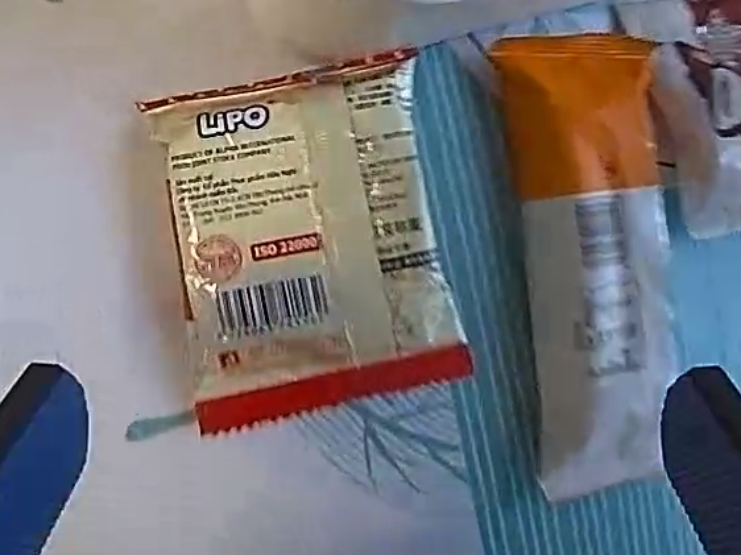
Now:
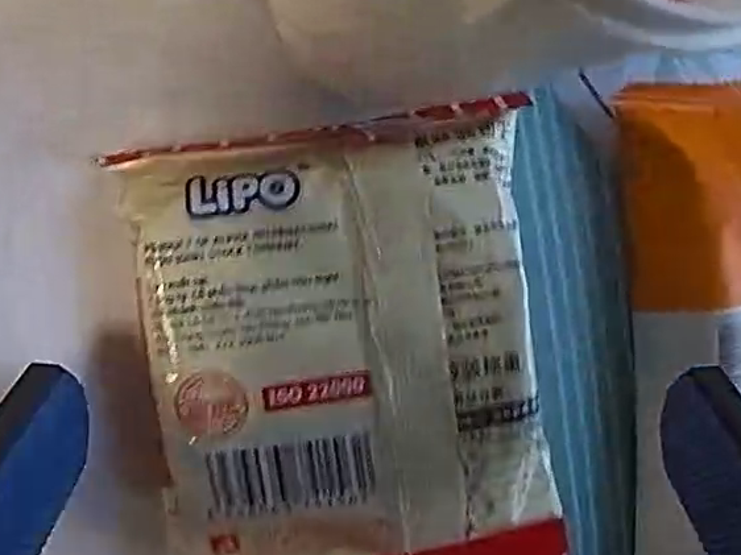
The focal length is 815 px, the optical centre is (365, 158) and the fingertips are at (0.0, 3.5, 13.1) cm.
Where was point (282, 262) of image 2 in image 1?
[260, 163]
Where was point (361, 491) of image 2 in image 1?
[319, 314]
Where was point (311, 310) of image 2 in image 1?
[280, 193]
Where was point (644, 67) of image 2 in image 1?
[521, 26]
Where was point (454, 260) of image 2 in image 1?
[371, 157]
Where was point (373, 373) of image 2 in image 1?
[323, 234]
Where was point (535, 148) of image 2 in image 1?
[437, 86]
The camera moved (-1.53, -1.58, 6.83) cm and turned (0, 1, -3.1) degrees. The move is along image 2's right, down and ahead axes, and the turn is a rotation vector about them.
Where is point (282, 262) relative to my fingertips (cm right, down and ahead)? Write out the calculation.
Same point in image 1: (260, 163)
Lens distortion: small
Corrected for the turn = (260, 163) rotated by (0, -1, 3.1) degrees = (245, 157)
Shift in y = 157 − 262 = -105 px
Pixels from centre = 157 − 158 = -1 px
Depth = (focal length × move down − pixels from centre × move ahead) ÷ shift = (815 × (-1.58) − (-1) × 6.83) ÷ (-105) = (-1287.7 − (-6.83)) ÷ (-105) = -1280.87 ÷ (-105) = 12.2 cm
Right of the camera = (x − centre x) × depth ÷ focal length = (282 − 365) × 12.2 ÷ 815 = -1.2 cm
Down from the camera = (y − centre y) × depth ÷ focal length = (262 − 158) × 12.2 ÷ 815 = 1.6 cm
From the fingertips = (right, down, depth) − fingertips = (-1.2, 1.6, 12.2) − (0.0, 3.5, 13.1) = (-1.2, -1.9, -0.9) cm
Between the fingers? no
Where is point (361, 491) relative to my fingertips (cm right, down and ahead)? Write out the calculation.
Same point in image 1: (319, 314)
Lens distortion: too large to triangulate
Depth by eye ≈ 12.0 cm
Right of the camera ≈ -0.1 cm
Down from the camera ≈ 5.2 cm
From the fingertips = (right, down, depth) − fingertips = (-0.1, 5.2, 12.0) − (0.0, 3.5, 13.1) = (-0.1, 1.7, -1.1) cm
Between the fingers? maybe
